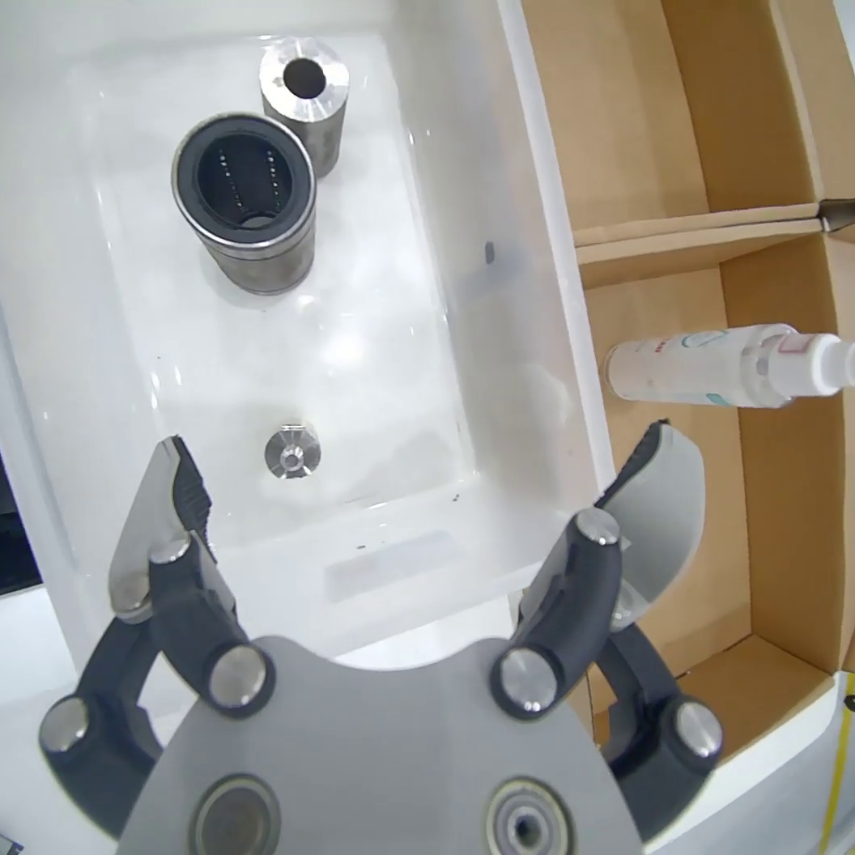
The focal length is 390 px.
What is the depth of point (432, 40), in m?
0.174
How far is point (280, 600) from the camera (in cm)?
20.0
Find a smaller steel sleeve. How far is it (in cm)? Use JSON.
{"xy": [305, 97], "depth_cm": 16.5}
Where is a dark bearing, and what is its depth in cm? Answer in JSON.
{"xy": [246, 210], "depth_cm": 19.6}
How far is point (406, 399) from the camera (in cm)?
22.9
